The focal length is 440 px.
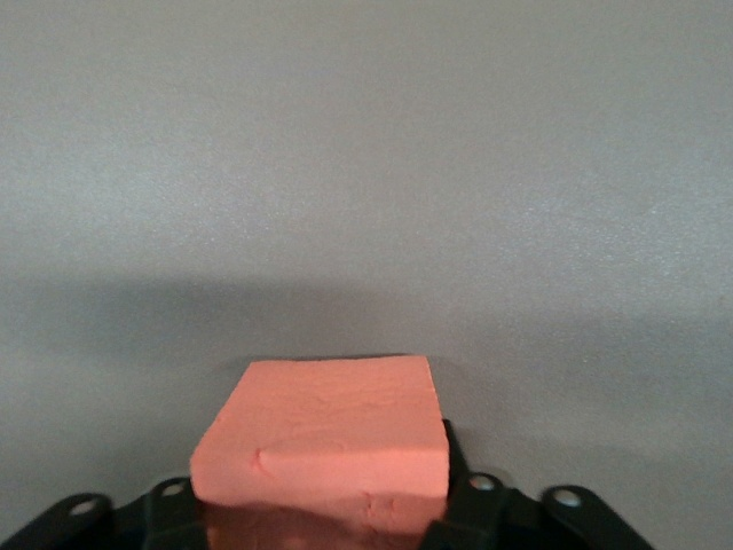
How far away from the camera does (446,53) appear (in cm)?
16.7

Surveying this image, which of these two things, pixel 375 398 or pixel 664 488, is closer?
pixel 375 398

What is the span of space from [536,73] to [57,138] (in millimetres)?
192

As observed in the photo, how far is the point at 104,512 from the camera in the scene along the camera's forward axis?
4.19 inches

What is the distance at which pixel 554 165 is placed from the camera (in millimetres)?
162

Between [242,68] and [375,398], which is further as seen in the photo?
[242,68]

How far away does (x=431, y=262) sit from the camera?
166 millimetres

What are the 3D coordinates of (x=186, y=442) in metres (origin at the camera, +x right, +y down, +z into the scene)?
(-0.072, 0.066, 0.174)

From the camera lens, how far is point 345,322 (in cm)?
16.9

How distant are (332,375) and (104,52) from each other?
159mm

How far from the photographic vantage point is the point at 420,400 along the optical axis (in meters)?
0.13

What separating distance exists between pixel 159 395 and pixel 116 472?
1.47 inches

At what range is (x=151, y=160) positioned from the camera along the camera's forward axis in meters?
0.18

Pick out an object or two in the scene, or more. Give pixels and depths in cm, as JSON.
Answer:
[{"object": "orange block", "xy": [324, 439], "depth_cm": 11.0}]

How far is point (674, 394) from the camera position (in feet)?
0.52

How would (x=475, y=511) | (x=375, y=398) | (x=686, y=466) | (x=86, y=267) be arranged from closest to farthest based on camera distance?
(x=475, y=511)
(x=375, y=398)
(x=686, y=466)
(x=86, y=267)

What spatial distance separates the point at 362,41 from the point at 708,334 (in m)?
0.17

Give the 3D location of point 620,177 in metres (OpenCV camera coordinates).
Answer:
(0.091, -0.036, 0.160)
